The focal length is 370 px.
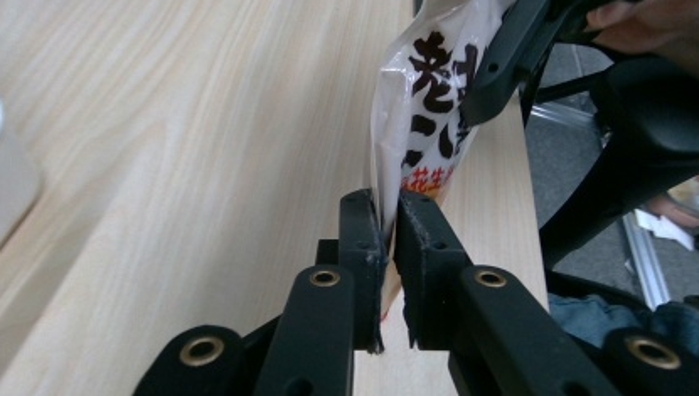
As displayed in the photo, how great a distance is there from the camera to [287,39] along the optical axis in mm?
265

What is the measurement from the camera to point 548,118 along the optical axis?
4.353ft

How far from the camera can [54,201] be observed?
0.175 m

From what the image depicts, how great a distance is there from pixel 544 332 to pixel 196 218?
0.555 ft

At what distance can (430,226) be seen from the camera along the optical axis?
0.282 feet

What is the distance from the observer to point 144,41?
23.6cm

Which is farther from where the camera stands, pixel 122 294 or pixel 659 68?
pixel 659 68

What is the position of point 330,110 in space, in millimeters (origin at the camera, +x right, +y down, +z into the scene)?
(-12, -58, 241)

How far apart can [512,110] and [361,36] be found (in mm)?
131

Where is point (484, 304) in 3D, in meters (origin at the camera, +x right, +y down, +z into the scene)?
(0.023, 0.018, 0.063)

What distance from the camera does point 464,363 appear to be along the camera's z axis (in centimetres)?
7.1

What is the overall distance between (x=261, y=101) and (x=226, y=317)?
133mm

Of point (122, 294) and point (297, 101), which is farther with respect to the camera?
point (297, 101)

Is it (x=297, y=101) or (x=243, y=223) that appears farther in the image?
(x=297, y=101)

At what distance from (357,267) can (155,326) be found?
124 mm

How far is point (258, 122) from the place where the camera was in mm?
224

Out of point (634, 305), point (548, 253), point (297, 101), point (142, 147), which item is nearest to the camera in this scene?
point (142, 147)

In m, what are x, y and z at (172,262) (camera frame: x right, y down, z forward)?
(-0.084, 0.030, 0.173)

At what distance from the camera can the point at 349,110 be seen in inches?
9.62

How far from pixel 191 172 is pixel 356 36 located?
0.168 meters

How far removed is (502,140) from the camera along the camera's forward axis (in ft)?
0.860

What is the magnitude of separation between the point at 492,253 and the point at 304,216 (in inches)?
4.41

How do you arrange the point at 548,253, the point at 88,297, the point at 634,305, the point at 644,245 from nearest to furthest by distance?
the point at 88,297
the point at 634,305
the point at 548,253
the point at 644,245
